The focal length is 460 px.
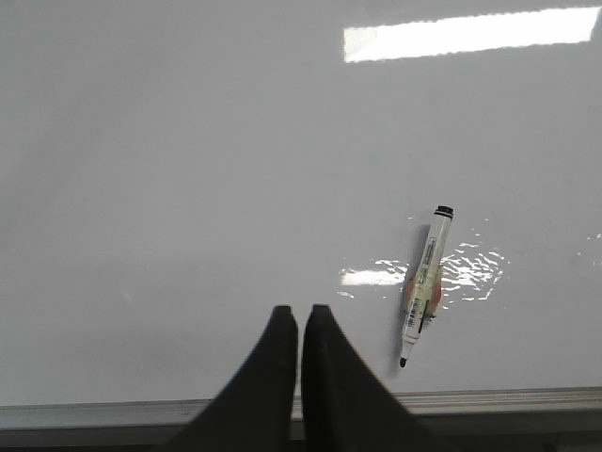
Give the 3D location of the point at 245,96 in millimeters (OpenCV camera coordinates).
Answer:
(-51, -100, 420)

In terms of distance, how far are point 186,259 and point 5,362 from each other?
167 millimetres

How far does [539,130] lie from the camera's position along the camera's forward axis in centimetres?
42.2

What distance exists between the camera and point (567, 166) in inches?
16.44

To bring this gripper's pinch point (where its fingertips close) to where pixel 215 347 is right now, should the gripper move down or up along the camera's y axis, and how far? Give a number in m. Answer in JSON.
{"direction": "down", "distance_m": 0.083}

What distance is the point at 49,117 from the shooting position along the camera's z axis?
0.415 meters

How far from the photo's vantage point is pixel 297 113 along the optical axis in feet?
1.371

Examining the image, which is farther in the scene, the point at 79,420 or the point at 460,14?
the point at 460,14

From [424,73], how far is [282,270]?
22.0cm

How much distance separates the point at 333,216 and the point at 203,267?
12.0 centimetres

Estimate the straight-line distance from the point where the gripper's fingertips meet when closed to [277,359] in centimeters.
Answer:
3.1

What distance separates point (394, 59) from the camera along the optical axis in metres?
0.427

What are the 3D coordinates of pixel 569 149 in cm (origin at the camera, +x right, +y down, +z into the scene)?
(24.0, -5.2, 42.0)

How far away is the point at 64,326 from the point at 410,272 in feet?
0.962

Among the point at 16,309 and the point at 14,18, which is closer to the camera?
the point at 16,309

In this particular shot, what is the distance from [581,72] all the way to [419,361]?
0.979 feet

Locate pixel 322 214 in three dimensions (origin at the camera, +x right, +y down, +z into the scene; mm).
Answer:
(18, 6, 405)

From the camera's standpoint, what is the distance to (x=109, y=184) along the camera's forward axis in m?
0.406

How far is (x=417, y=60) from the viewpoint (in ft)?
1.404

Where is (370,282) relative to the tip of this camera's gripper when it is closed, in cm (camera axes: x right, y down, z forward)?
(5.9, 3.1, 28.2)

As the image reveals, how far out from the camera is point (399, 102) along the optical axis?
0.422 m

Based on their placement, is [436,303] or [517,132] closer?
[436,303]

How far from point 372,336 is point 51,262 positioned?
0.279 metres

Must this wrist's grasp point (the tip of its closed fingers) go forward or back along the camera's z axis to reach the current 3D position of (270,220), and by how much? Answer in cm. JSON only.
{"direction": "forward", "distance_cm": 28.7}

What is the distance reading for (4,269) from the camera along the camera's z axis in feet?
1.292
